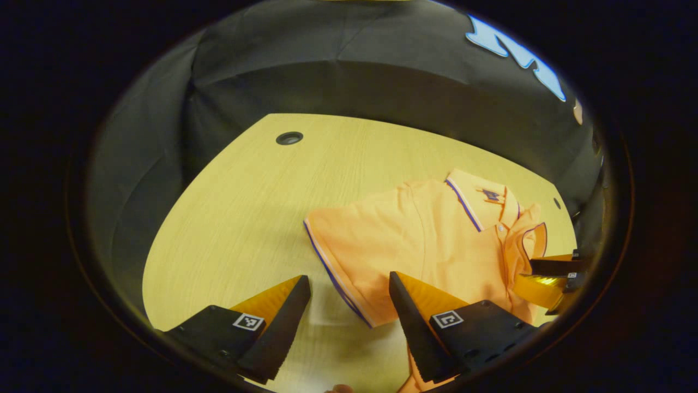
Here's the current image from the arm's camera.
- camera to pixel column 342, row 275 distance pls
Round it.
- 15 cm.
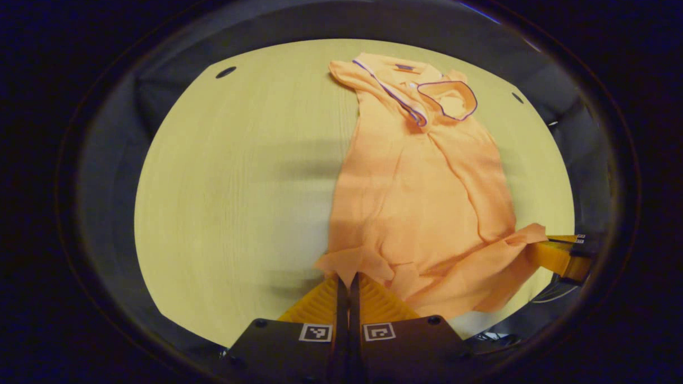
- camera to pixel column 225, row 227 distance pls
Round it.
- 17 cm.
